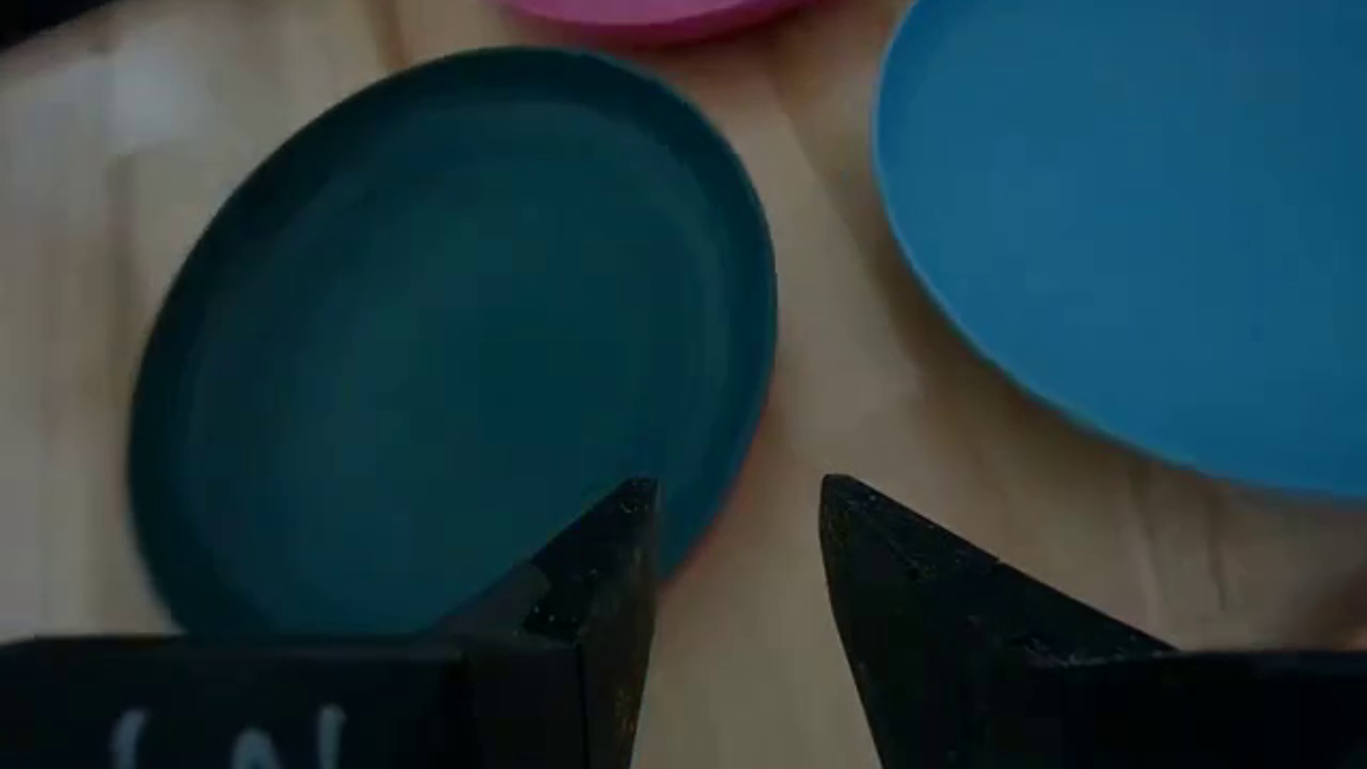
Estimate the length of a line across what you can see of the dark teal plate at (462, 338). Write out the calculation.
True size ≈ 20.6 cm
Opposite edges: (133, 416), (773, 261)
Apparent size = √((773 − 133)² + (416 − 261)²) = 659 px
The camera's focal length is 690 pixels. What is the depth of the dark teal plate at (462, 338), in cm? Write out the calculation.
Depth = focal length × true size / apparent size = 690 × 20.6 / 659 = 21.6 cm
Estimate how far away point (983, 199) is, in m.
0.199
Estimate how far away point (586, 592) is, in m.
0.068
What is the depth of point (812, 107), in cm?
23.7
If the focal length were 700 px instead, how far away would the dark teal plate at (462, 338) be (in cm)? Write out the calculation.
Depth = focal length × true size / apparent size = 700 × 20.6 / 659 = 21.9 cm
